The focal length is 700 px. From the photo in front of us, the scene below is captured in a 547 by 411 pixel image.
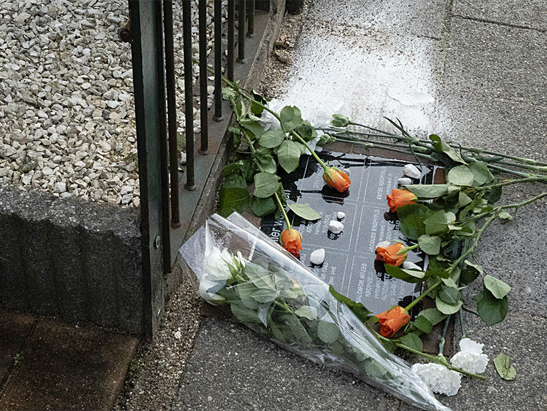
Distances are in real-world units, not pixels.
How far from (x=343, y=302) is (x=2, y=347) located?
0.99 meters

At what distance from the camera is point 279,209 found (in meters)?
2.38

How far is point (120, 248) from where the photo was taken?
6.10ft

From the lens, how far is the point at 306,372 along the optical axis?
1.99 metres

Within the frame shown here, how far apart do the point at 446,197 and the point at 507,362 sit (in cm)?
62

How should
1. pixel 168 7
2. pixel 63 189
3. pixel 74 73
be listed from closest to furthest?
pixel 168 7
pixel 63 189
pixel 74 73

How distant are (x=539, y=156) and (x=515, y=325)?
899mm

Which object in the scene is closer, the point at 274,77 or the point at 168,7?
the point at 168,7

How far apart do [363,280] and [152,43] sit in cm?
103

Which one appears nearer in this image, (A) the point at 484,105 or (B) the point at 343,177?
(B) the point at 343,177

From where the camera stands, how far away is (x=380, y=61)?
3.26 metres

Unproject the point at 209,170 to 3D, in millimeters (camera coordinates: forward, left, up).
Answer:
(2319, 213, 115)

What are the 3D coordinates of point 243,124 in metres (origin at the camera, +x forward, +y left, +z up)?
(2.50, 0.11, 0.29)

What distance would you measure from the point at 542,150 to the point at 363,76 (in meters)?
0.85

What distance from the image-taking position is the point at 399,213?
92.1 inches

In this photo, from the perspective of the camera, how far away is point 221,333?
2086mm

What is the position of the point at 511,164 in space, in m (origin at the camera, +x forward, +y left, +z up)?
(2.61, -0.89, 0.16)

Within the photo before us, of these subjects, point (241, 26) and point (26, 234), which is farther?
point (241, 26)

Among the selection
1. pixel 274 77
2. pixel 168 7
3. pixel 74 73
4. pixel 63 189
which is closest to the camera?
pixel 168 7

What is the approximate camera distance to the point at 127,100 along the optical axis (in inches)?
100

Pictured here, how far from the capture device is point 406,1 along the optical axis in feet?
12.1

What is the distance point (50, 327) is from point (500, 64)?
2355 mm

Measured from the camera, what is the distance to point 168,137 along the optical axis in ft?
6.88
